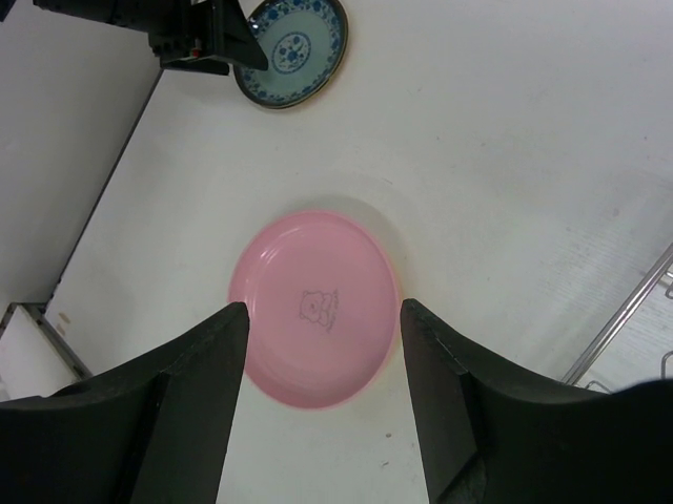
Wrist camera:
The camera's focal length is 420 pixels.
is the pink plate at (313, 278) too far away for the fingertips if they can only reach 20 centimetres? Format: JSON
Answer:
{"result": true}
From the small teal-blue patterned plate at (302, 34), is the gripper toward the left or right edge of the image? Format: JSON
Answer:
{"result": "right"}
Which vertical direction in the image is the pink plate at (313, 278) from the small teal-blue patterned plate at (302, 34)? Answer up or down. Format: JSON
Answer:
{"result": "down"}
